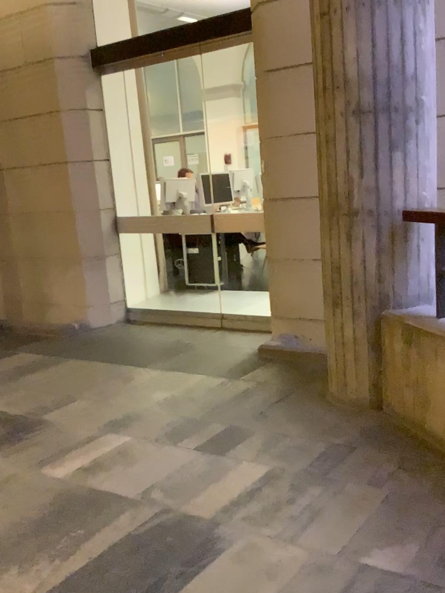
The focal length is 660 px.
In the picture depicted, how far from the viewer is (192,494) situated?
8.13ft

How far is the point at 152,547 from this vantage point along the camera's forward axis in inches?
83.8

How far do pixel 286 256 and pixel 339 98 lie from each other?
1.63 metres

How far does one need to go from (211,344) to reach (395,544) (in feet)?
9.12

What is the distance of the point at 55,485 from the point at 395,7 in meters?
2.43

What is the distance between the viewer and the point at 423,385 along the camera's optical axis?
2753 millimetres

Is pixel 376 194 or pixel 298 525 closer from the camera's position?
pixel 298 525

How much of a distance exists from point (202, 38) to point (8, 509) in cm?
356

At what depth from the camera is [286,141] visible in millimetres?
4219

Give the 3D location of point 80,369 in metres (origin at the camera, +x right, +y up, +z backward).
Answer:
(-0.93, -0.48, -4.32)

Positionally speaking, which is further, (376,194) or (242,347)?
(242,347)

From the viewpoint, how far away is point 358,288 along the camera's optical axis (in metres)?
3.04

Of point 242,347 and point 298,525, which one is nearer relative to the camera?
point 298,525

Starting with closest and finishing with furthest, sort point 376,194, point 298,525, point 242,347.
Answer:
point 298,525 < point 376,194 < point 242,347

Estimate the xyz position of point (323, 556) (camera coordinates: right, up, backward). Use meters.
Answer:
(0.31, -0.79, -1.99)

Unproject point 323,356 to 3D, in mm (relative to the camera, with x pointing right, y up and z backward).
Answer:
(609, -364, -3996)

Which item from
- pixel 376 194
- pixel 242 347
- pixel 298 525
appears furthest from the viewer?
pixel 242 347

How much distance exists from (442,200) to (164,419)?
1948 millimetres

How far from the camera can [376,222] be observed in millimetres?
2967

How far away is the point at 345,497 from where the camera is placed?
2.35 metres

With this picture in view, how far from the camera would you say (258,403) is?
11.2ft

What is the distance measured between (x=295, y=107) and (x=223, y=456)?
7.54 feet

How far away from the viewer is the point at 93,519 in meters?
2.35
